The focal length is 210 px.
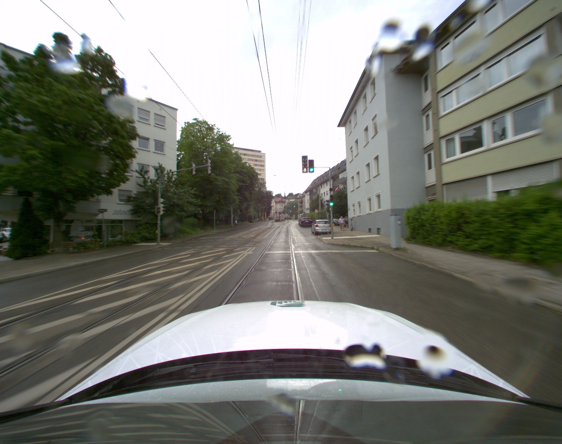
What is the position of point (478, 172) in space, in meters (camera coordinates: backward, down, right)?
(-10.65, -2.40, 9.80)

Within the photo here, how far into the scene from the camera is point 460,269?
20.1 feet

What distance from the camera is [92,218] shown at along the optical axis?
17972 mm

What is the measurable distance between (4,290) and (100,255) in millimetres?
7705

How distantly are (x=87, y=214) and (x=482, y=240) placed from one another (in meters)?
24.2

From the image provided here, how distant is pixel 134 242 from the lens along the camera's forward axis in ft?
55.0

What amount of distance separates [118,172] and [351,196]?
21062 millimetres

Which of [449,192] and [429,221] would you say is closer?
[429,221]

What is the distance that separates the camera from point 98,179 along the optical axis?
42.5 feet

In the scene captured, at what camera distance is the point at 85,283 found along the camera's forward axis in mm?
6242

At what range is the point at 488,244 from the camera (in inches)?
293

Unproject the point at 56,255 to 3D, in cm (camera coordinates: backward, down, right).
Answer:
(-1366, 226, -1482)

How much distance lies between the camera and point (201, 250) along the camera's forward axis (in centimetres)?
1285

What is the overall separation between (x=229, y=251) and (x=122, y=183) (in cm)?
910

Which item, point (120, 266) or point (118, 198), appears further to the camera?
point (118, 198)

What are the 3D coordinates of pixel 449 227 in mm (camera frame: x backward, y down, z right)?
(-9086, 310, 7108)

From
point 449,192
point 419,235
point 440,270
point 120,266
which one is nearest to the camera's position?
point 440,270

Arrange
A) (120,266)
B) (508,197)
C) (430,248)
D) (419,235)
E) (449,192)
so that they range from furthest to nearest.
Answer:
(449,192) > (419,235) > (430,248) > (120,266) > (508,197)

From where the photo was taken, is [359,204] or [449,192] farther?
[359,204]

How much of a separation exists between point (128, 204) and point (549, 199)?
87.6 feet

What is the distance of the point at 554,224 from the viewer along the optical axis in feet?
18.1

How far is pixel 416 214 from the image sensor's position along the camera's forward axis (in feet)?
36.6

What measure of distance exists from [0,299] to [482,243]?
46.9ft
